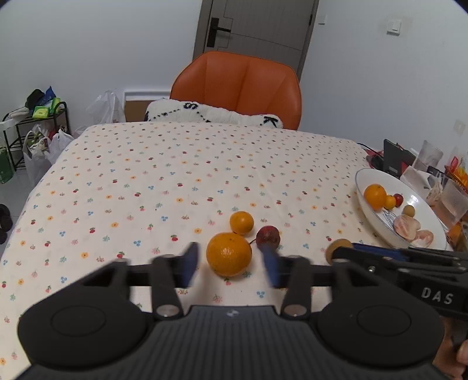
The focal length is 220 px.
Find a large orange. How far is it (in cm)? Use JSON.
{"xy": [228, 251], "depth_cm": 16.6}
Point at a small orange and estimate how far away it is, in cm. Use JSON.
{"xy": [374, 194], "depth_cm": 28.1}
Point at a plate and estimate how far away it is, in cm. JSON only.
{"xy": [410, 197], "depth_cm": 31.7}
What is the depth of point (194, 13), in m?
1.101
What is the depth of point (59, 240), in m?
0.168
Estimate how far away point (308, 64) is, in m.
1.434
